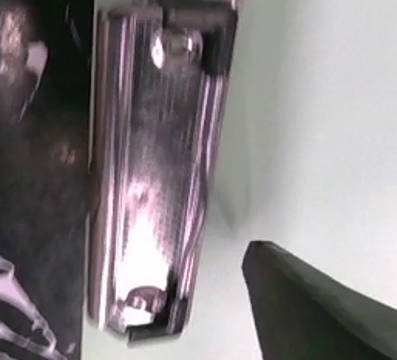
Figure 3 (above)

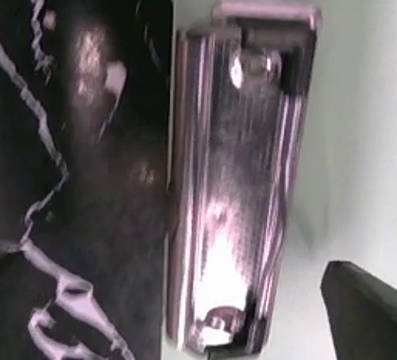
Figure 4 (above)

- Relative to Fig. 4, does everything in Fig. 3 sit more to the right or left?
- left
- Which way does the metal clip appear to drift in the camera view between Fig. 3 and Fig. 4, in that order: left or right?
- right
